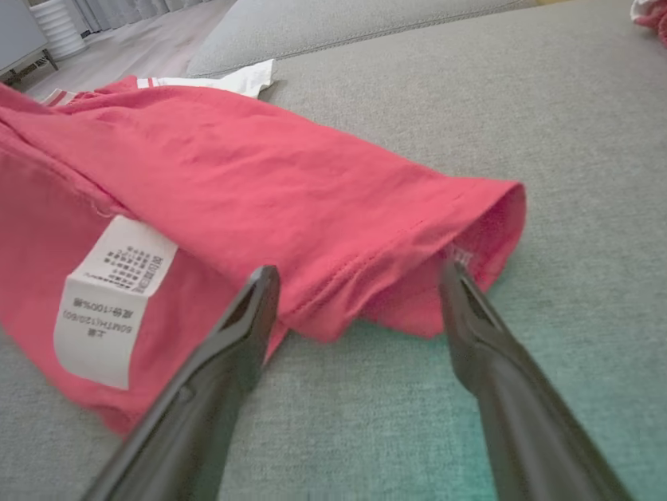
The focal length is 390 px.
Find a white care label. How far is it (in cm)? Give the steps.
Pixel: (110, 297)
Opposite edges: (81, 377), (137, 221)
Span in pixels = sqrt((137 - 81)^2 + (377 - 221)^2) = 166 px
Actual span ≈ 5.9 cm
Depth = focal length * actual span / span in pixels = 390 * 5.9 / 166 = 13.9 cm
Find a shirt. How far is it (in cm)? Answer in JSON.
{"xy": [200, 166], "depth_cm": 18.8}
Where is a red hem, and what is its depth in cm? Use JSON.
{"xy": [399, 246], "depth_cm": 13.4}
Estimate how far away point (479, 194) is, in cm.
13.9
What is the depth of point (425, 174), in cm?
16.3
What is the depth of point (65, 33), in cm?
265.0
